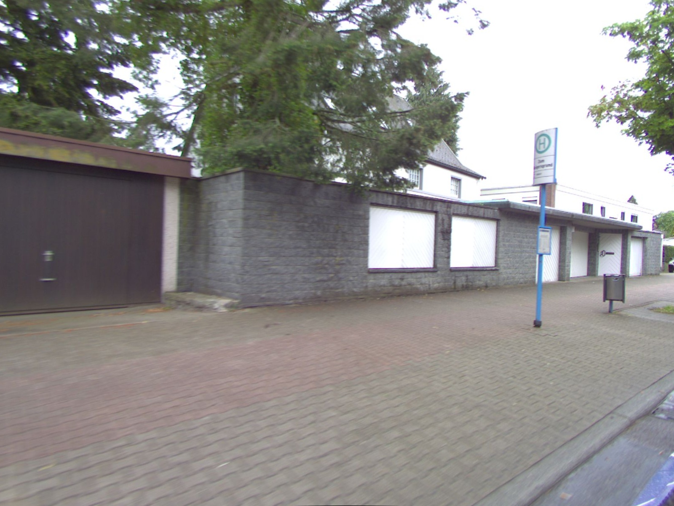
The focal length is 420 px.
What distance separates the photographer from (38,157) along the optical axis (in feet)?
22.2

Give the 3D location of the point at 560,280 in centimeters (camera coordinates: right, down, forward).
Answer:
(834, 97, 1538)

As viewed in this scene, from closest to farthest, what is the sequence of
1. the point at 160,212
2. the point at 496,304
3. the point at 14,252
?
the point at 14,252 < the point at 160,212 < the point at 496,304

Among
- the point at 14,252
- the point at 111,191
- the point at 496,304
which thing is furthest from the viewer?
the point at 496,304

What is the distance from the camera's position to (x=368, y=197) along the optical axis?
918cm

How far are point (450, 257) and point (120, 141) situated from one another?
814 cm

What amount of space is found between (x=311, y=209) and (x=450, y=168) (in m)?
15.6

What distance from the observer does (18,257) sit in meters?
6.87

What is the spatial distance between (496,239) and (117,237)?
10.2 metres

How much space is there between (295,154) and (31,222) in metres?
4.44

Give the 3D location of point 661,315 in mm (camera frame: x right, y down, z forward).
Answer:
(7252, 1338, 9156)

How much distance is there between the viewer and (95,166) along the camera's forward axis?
24.5 feet

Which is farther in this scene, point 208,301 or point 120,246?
point 120,246

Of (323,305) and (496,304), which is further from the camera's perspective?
(496,304)

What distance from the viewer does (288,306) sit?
7843mm

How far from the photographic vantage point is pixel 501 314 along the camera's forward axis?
26.7ft

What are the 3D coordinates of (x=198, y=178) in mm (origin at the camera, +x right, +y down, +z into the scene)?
(-2823, -1460, 8601)

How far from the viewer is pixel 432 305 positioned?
862 cm

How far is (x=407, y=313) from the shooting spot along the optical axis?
25.0 feet

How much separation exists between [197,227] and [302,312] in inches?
119

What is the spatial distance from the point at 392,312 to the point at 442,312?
1060 mm

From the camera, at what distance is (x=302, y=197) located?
26.6 ft

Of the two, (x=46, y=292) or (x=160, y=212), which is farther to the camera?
(x=160, y=212)
